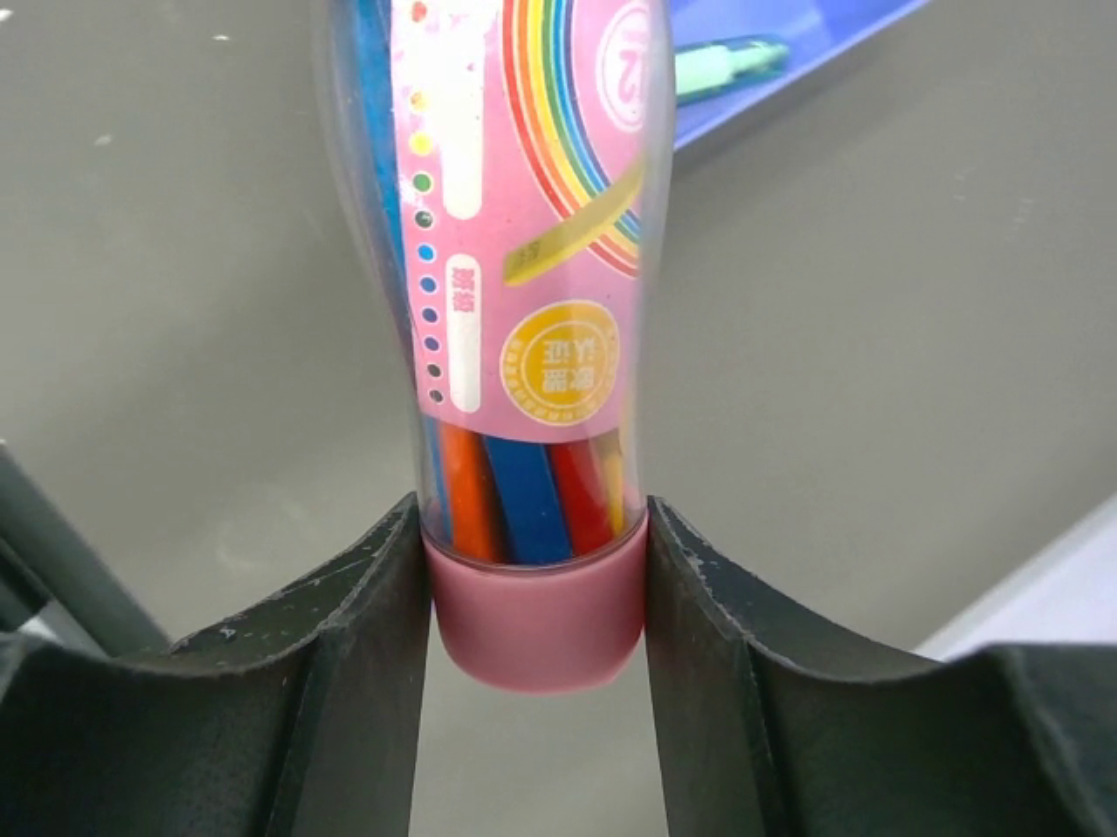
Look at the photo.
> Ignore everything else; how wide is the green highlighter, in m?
0.024
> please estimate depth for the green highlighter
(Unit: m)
0.348
